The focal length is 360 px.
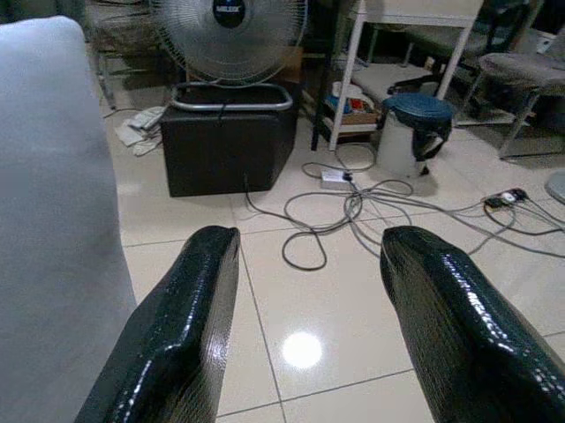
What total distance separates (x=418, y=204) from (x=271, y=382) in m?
0.846

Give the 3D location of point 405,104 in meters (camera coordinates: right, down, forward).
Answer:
(0.455, -0.379, 1.317)

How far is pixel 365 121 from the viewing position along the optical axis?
154.4 centimetres

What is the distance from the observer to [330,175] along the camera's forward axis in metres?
1.378

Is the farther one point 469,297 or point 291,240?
point 291,240

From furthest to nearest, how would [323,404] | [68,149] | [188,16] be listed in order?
1. [188,16]
2. [323,404]
3. [68,149]

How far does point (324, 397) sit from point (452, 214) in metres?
0.825

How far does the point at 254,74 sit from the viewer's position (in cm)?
111.5

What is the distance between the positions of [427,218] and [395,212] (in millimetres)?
112

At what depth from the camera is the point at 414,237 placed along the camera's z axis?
87 mm

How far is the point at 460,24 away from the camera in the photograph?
1.370 metres

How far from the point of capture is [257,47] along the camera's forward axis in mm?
1061

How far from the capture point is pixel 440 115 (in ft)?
4.183

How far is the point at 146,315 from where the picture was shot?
6.2cm

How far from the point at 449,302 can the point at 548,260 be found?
4.550 feet

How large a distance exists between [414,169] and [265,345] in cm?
92.2

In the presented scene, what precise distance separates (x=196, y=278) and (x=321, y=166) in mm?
1419

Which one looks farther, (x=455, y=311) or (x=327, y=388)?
(x=327, y=388)

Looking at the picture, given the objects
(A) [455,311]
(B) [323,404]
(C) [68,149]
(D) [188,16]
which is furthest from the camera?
(D) [188,16]

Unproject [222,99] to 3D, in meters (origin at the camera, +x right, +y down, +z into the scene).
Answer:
(-0.190, -0.345, 1.143)

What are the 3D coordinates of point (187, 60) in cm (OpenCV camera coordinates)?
(-28.3, -44.3, 107.8)

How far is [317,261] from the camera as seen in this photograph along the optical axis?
1.077 metres

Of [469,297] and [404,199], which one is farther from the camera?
[404,199]
